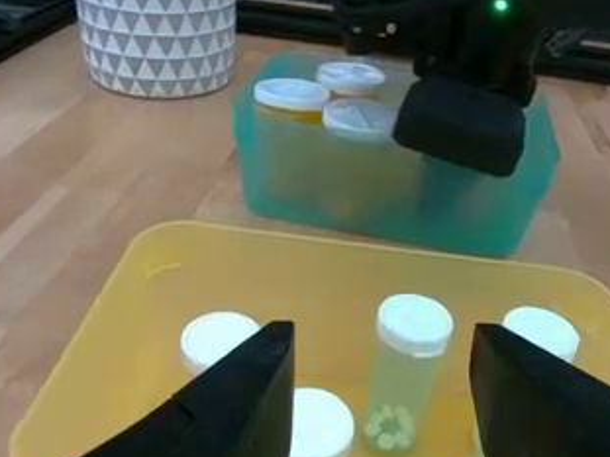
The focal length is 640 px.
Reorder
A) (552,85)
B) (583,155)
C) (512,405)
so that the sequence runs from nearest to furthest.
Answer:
(512,405), (583,155), (552,85)

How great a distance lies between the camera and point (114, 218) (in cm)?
38.4

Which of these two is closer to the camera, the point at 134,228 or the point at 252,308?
the point at 252,308

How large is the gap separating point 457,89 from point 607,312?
132 millimetres

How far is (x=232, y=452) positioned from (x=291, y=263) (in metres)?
0.197

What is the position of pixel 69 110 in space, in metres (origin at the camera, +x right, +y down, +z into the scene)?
(-0.185, -0.092, 0.507)

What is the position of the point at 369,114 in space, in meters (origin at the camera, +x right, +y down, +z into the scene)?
(0.038, -0.066, 0.374)

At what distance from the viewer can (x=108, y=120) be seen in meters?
0.499

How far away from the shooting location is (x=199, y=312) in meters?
0.272

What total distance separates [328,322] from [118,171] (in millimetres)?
224

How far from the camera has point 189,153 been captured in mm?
461

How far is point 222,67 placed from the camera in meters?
0.561

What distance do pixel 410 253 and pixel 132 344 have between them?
0.115 metres

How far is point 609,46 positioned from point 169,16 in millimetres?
506

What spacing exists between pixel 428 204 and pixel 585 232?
12.2 cm

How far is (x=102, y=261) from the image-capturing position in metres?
0.347

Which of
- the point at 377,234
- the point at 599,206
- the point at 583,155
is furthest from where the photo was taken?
the point at 583,155

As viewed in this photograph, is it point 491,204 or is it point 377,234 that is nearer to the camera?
point 491,204

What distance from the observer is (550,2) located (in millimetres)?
257

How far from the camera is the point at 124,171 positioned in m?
0.434

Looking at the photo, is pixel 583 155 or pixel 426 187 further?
pixel 583 155

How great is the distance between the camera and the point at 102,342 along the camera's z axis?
0.223 m

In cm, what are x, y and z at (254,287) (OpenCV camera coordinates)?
(-2.1, 2.5, 26.7)
